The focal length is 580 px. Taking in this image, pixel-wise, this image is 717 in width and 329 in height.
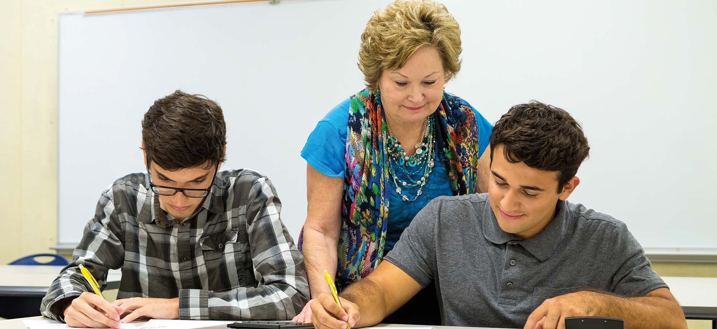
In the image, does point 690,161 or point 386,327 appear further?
point 690,161

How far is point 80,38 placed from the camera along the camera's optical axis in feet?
12.4

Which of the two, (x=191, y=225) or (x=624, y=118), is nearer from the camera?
(x=191, y=225)

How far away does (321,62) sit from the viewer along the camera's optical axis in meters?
3.48

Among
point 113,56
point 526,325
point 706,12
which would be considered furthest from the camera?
point 113,56

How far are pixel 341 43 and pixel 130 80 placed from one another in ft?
4.59

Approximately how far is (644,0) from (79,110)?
136 inches

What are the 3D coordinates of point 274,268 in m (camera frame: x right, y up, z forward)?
(-0.23, -0.29, 1.61)

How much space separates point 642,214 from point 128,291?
262 centimetres

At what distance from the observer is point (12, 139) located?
3.96 meters

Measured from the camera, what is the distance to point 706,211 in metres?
3.04

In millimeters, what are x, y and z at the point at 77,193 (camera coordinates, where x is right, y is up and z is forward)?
(-1836, -190, 3797)

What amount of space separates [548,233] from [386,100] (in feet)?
2.04

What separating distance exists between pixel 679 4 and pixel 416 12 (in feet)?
6.70

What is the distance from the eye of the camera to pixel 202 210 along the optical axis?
1.71 m

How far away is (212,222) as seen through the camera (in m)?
1.72

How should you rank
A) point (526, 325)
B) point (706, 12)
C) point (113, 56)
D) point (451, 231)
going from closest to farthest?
point (526, 325) < point (451, 231) < point (706, 12) < point (113, 56)

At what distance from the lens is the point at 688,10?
3027mm

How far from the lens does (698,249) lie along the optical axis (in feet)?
10.0

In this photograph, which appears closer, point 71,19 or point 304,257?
point 304,257

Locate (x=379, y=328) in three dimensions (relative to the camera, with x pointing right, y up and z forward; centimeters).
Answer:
(5, -39, 138)

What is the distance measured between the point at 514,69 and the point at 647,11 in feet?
2.41

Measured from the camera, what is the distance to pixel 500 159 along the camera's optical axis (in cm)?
150
